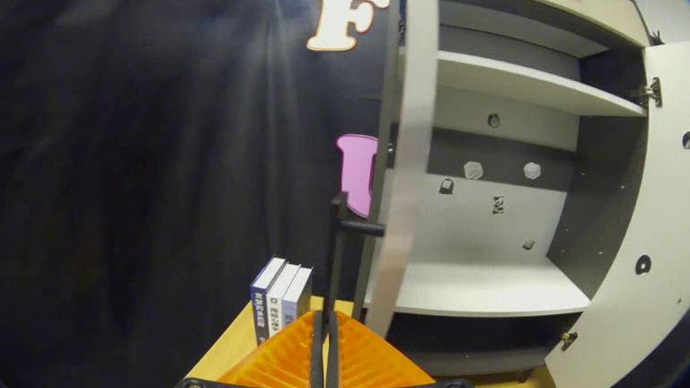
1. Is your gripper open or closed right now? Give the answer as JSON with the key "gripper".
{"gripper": "closed"}
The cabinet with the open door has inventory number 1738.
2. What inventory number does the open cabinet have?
Inventory number 1738
3. Please compare the spot at pixel (217, 313) and the point @ (500, 281) and say which is nearer to the camera.
The point @ (500, 281)
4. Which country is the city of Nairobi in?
Nairobi is in Kenya.
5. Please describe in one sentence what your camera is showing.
An orange gripper is in front of an open, empty cabinet with white shelves, next to a few upright books and a dark curtain-like backdrop with letter-shaped decorations.
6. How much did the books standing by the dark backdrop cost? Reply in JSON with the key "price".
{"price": "can't tell from the photo"}
